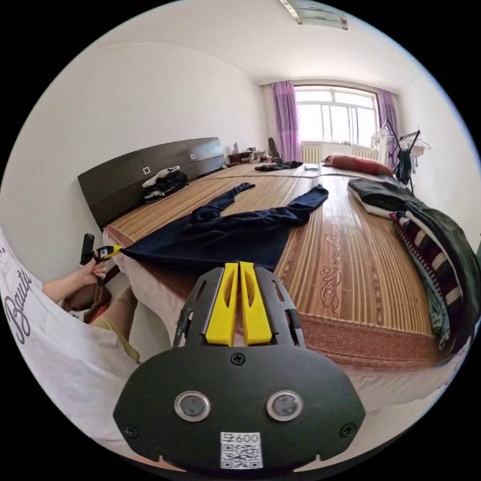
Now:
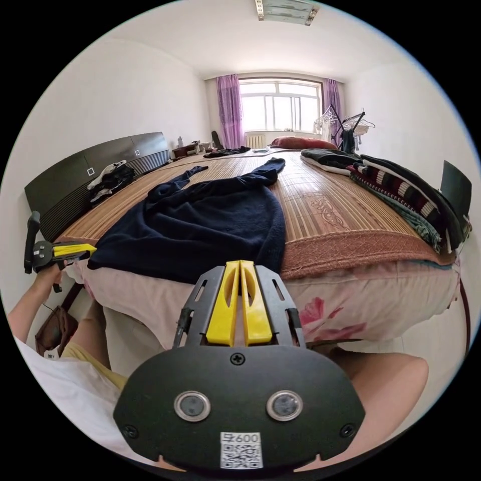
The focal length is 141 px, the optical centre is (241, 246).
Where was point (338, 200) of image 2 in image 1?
[354, 269]
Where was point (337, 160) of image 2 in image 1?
[383, 200]
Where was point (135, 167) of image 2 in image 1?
[189, 171]
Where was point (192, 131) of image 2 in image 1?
[248, 137]
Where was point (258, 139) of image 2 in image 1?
[315, 150]
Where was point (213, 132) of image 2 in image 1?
[270, 139]
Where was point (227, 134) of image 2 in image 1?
[283, 142]
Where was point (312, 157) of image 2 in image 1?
[358, 191]
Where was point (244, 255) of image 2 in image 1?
hidden
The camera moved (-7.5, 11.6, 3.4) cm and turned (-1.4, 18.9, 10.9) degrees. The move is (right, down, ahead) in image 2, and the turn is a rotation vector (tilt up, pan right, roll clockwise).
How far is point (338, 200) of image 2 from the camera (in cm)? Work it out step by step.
Match in image 1: (354, 269)
Lens distortion: too large to triangulate
Depth by eye ≈ 28.0 cm
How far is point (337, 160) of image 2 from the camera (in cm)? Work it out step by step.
Match in image 1: (383, 200)
Lens distortion: too large to triangulate
Depth by eye ≈ 51.7 cm
